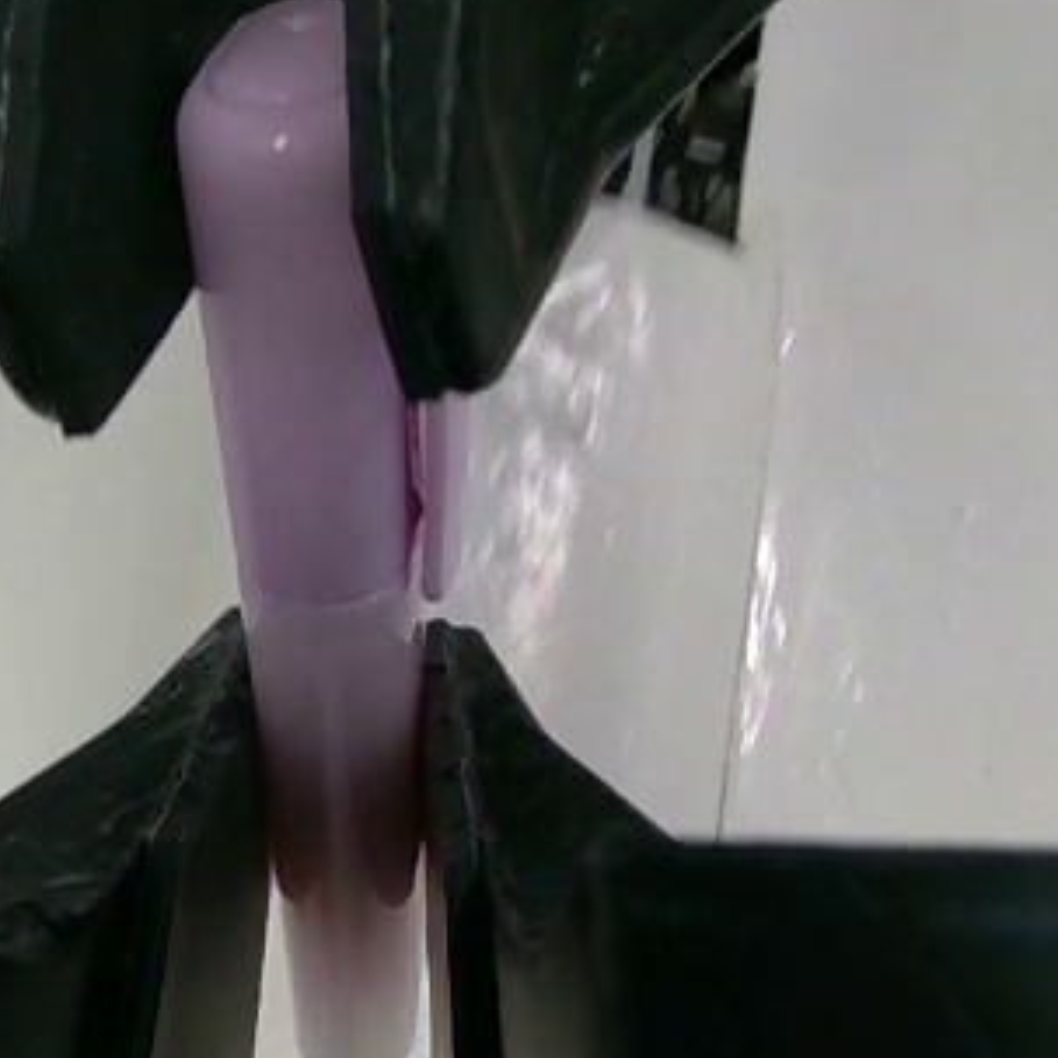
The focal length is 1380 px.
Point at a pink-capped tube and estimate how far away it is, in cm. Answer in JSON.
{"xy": [316, 445], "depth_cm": 10.1}
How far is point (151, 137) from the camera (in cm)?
9.3
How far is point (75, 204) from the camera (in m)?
0.084
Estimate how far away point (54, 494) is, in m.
0.444
